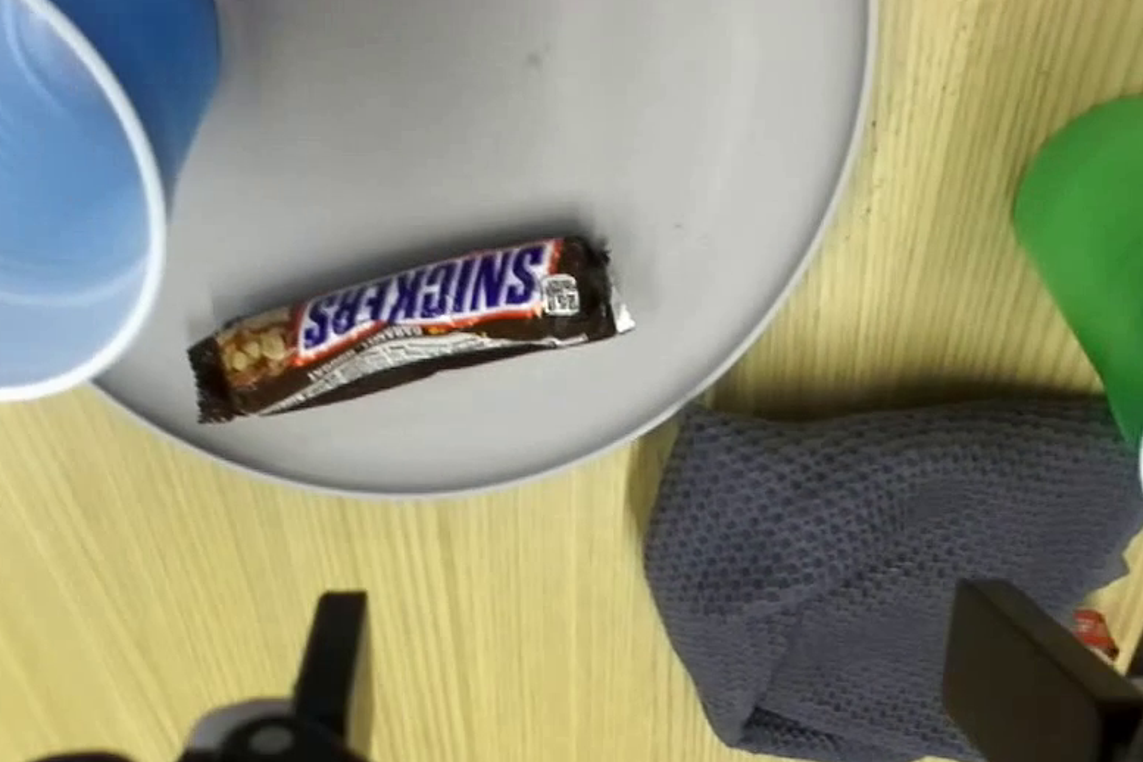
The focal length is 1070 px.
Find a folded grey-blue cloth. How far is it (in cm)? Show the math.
Position in the image: (861, 580)
Endpoints: (652, 596), (1121, 577)
Size in the image = √((1121 − 652)² + (596 − 577)²) = 469 px
Real size ≈ 17.6 cm
Depth = focal length × real size ÷ size in the image = 1070 × 17.6 ÷ 469 = 40.2 cm
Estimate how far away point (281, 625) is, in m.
0.442
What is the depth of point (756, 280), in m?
0.333
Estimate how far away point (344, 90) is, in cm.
30.5
